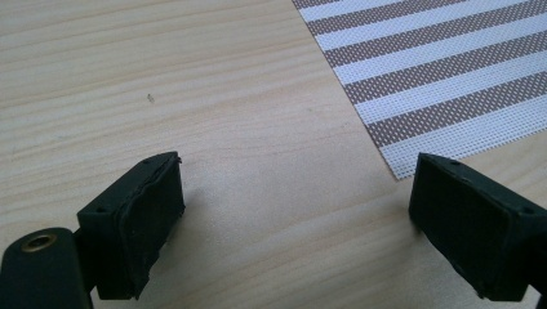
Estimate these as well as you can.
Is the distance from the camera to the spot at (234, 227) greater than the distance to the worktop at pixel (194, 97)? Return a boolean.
False
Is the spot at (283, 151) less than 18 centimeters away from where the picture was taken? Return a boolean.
True
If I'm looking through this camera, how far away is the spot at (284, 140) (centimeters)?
11.5 centimeters.
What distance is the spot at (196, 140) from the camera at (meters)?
0.115 meters.
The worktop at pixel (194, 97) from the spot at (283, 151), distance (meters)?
0.048 meters.
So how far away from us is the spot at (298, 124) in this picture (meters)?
0.119 meters.
